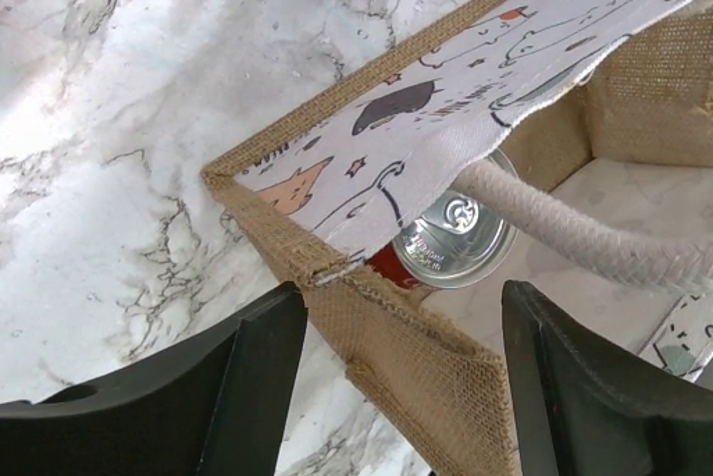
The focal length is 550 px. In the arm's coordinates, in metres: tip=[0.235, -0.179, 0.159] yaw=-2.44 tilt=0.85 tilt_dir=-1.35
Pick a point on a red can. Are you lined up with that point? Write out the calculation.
Red can: pixel (459, 233)
Where the gripper would land, going straight down: (362, 271)
Error right in the picture ≈ 0.035 m
Error up in the picture ≈ 0.010 m
Picture right, in the arm's axes = (cos(yaw), sin(yaw)) = (cos(-2.44), sin(-2.44)) = (-0.764, -0.645)
Picture up, in the arm's axes = (-sin(yaw), cos(yaw)) = (0.645, -0.764)
Move = error right · picture right + error up · picture up = 0.035 · (-0.764, -0.645) + 0.010 · (0.645, -0.764) = (-0.020, -0.030) m
New position = tip + move = (0.235, -0.179) + (-0.020, -0.030) = (0.215, -0.209) m
Length of the move = √((-0.020)² + (-0.030)²) = 0.036 m
Lined up (within 0.02 m)? 0.036 ≥ 0.02, so no
